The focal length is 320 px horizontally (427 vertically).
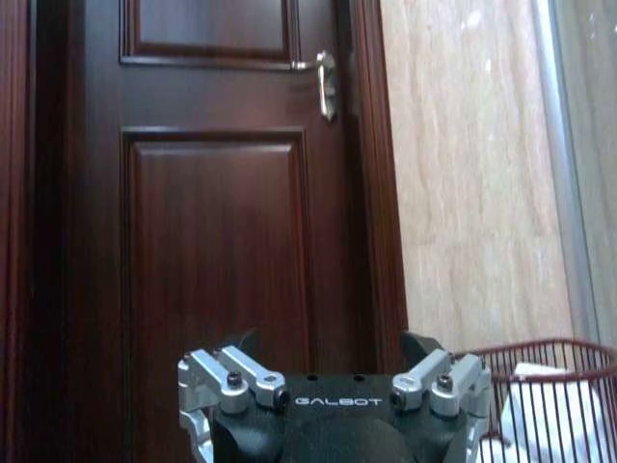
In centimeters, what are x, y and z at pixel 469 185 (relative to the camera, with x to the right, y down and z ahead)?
(39.1, -9.5, 78.4)

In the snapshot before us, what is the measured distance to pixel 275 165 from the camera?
79.7cm

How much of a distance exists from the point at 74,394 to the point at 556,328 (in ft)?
3.665

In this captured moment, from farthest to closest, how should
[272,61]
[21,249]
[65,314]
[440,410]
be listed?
[272,61], [65,314], [21,249], [440,410]

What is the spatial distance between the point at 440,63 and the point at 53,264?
95.9 cm

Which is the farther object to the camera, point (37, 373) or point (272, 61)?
point (272, 61)

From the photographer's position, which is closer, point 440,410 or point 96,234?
point 440,410

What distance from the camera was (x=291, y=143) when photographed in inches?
31.95

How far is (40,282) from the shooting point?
0.599 metres

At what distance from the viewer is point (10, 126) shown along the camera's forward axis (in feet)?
1.922

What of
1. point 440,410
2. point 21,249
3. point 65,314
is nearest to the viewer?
point 440,410

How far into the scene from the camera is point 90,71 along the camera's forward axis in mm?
725

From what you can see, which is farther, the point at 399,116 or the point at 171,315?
the point at 399,116

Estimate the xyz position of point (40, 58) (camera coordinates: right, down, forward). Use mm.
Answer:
(-554, -271, 632)

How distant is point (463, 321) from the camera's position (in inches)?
28.84

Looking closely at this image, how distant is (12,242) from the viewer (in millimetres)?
564

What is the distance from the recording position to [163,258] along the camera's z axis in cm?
71.7

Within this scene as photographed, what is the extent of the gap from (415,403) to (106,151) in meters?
0.807

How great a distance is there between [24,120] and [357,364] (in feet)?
2.600

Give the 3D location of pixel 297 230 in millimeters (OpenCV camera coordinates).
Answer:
(-39, -12, 790)

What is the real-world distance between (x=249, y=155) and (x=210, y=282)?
0.823ft

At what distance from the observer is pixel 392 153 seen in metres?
0.736

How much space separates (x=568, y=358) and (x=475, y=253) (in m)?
0.275
